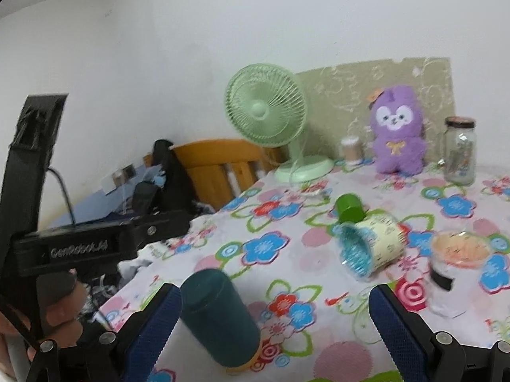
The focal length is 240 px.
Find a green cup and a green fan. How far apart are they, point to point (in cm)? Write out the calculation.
Green cup: at (350, 208), depth ≈ 37.6 cm
Green fan: at (266, 107), depth ≈ 51.8 cm
Gap in the image plane ≈ 27.8 cm
Depth gap = 51.8 - 37.6 = 14.2 cm
Straight-line distance = √(gap in the image plane² + depth gap²) = √(27.8² + 14.2²) = 31.2 cm
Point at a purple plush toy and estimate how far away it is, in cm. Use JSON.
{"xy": [396, 112], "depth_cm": 48.7}
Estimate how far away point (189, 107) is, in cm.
93.6
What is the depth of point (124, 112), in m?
1.18
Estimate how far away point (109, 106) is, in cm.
109.5
